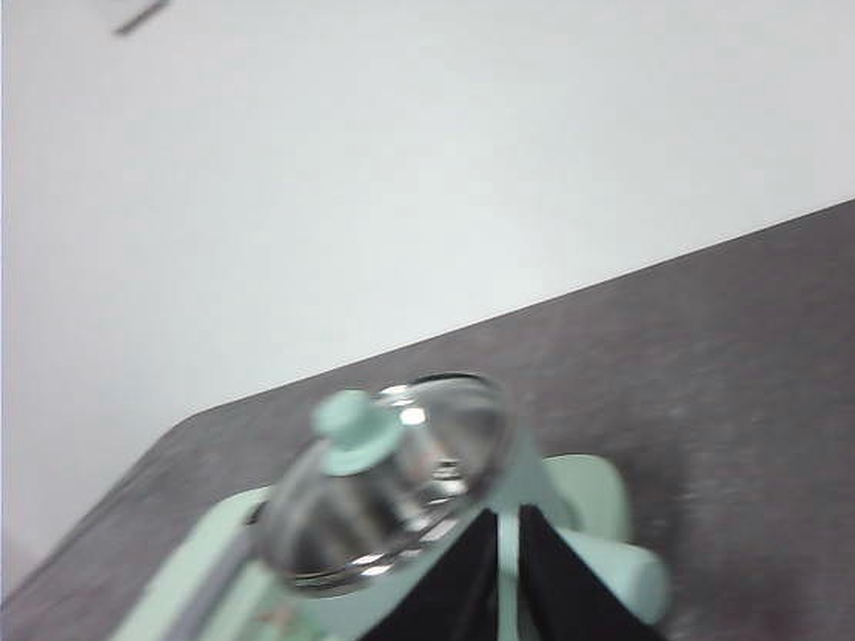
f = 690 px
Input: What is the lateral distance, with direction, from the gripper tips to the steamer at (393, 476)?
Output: left by 6.5 cm
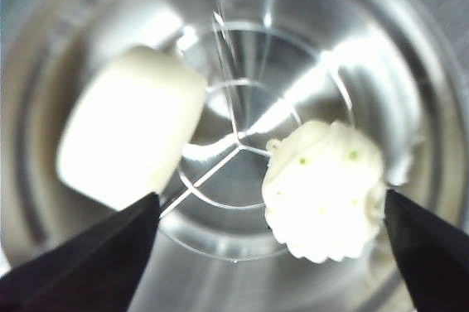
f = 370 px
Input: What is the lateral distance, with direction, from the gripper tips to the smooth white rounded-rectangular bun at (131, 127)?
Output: left by 4.8 cm
